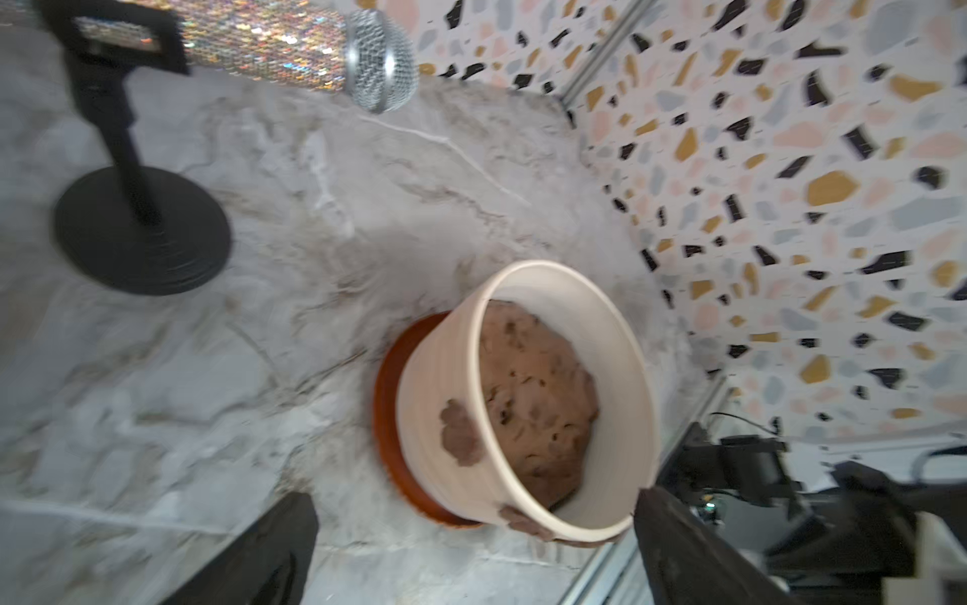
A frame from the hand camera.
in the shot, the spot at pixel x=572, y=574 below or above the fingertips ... below
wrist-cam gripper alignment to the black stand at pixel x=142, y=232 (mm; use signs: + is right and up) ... [-276, 19]
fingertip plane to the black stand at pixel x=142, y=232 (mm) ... 217
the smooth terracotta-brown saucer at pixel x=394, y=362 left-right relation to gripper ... left
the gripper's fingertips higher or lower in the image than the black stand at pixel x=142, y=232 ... lower
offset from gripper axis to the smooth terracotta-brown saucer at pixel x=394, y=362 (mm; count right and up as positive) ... [-86, -113]
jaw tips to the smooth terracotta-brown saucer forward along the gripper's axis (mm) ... 232
